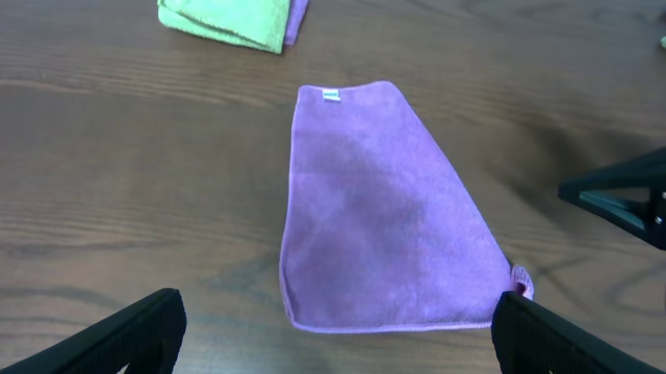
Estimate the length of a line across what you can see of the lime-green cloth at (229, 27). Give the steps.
Actual span ~ 15.4 cm
Opposite edges: (171, 27), (285, 27)
Apparent span = 285 - 171 = 114 px
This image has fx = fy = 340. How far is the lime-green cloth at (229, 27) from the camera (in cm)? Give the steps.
Distance = focal length * actual span / apparent span = 340 * 15.4 / 114 = 45.9 cm
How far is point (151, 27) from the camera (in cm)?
46.5
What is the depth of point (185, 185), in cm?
36.9
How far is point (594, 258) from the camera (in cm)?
38.2
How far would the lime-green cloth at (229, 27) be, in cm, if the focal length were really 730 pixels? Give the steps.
Distance = focal length * actual span / apparent span = 730 * 15.4 / 114 = 98.6 cm
